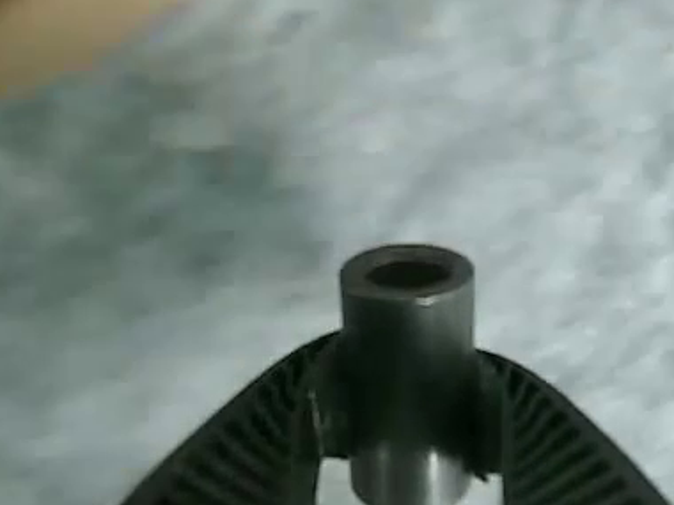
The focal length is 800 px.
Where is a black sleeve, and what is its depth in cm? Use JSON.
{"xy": [407, 309], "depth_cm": 10.7}
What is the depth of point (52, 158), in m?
0.169
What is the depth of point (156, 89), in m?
0.163
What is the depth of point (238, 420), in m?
0.104
